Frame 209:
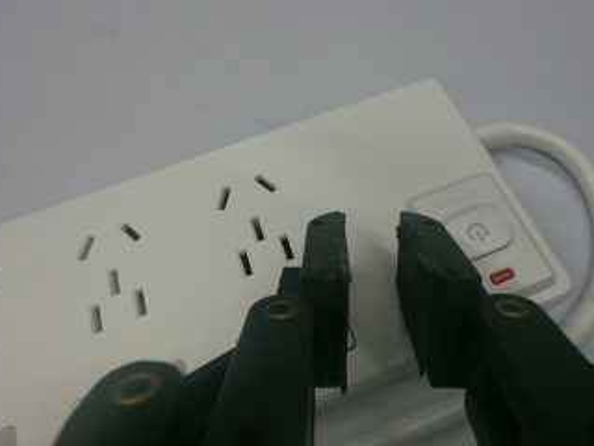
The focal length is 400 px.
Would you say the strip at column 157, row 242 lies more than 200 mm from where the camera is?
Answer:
No
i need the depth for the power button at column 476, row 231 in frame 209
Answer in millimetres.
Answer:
The depth is 110 mm.
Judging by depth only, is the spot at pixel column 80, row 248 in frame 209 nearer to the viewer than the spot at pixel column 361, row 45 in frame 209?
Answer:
Yes
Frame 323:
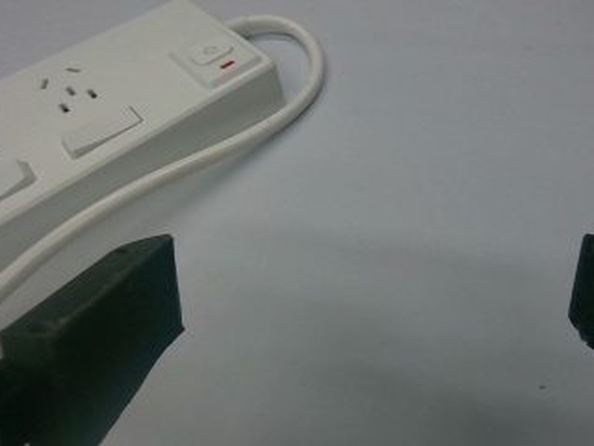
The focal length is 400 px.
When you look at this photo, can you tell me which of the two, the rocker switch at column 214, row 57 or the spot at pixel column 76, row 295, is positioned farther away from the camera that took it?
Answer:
Probably the rocker switch at column 214, row 57.
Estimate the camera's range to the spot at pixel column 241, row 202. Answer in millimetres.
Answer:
Roughly 169 mm.
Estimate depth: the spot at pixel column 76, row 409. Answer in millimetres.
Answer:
About 65 mm from the camera.
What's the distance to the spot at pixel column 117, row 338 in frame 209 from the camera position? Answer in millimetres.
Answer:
Looks like 115 mm.
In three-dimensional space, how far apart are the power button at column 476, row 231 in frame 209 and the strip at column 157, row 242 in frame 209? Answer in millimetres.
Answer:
Best guess: 94 mm.
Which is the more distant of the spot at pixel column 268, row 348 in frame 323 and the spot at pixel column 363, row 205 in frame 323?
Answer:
That's the spot at pixel column 363, row 205 in frame 323.
